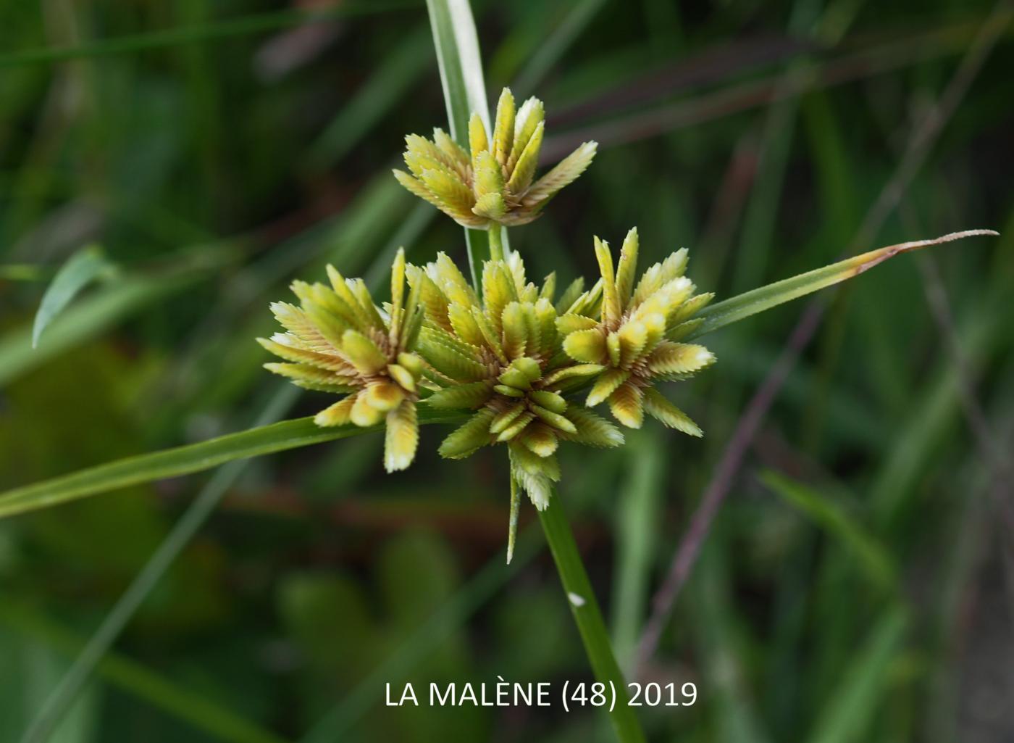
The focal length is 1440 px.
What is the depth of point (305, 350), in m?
0.166
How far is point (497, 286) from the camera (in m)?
0.165
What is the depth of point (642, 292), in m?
0.170
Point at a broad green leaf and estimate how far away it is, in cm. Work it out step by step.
Location: (810, 284)
Opposite edges: (689, 336), (990, 230)
Apparent span = sqrt((990 - 689)**2 + (336 - 230)**2) = 319 px
Real span ~ 3.7 cm
Depth = focal length * real span / apparent span = 1440 * 3.7 / 319 = 16.7 cm
